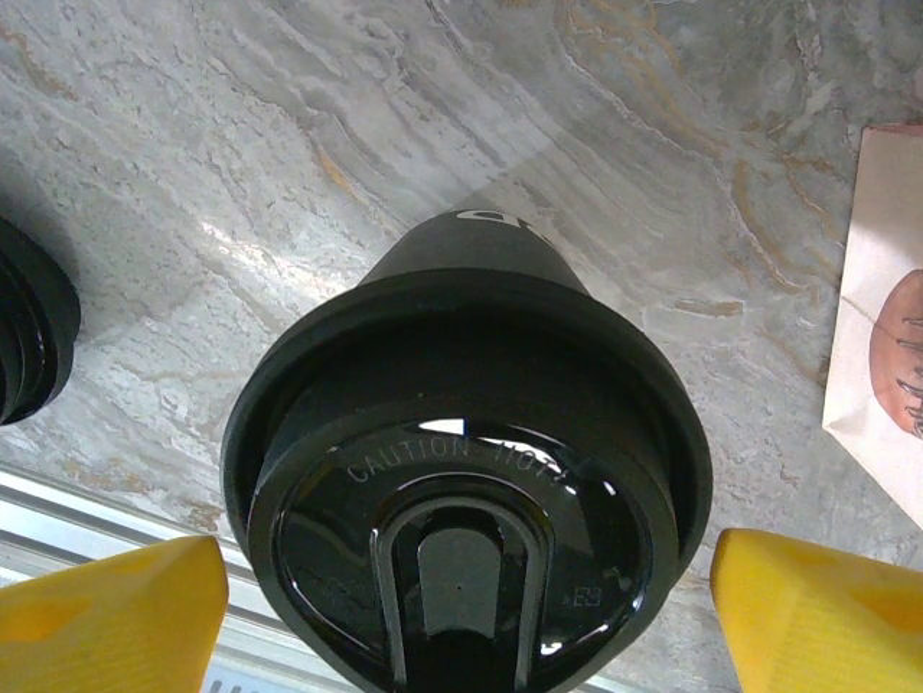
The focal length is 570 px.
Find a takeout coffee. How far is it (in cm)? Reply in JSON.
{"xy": [470, 477], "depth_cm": 8.2}
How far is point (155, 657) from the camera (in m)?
0.075
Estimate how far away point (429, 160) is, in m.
0.180
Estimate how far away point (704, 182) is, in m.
0.180
